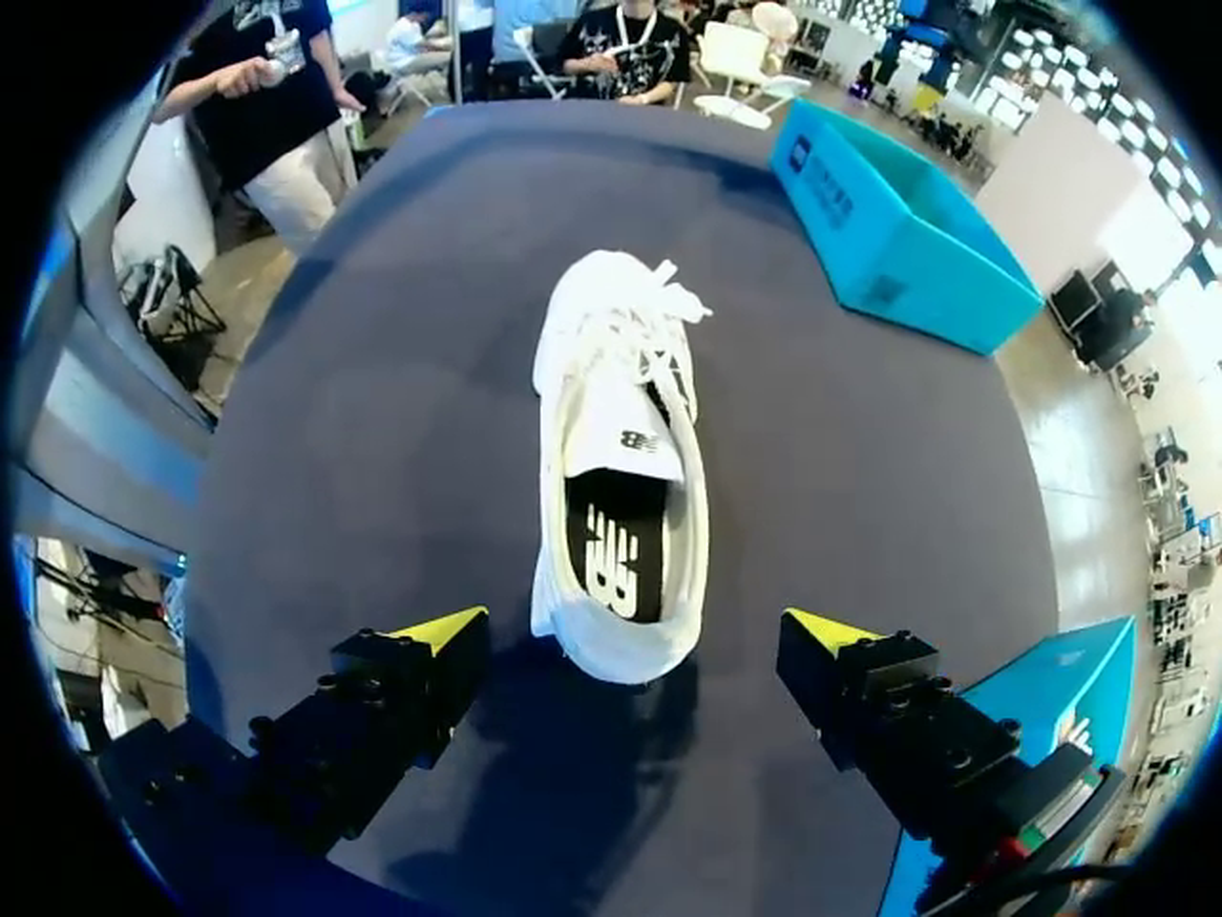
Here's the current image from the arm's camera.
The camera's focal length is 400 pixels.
In the camera image, the black insole is present on which side of the shoebox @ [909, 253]: right or left?
Answer: left
If the shoebox stays put and the black insole is nudged so they separate, which way is the black insole nudged, left or right, as the camera sees it?
Answer: left
